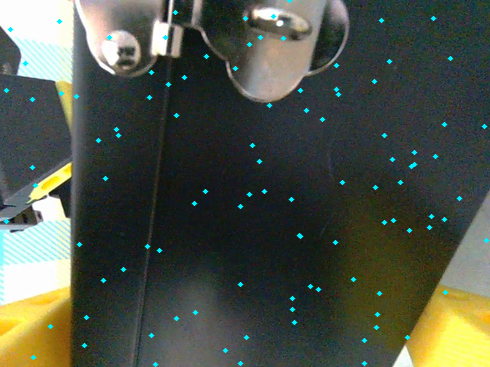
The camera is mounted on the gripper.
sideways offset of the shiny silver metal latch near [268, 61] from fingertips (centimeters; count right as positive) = 0.3
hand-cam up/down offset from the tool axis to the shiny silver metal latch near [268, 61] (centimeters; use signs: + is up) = 6.9
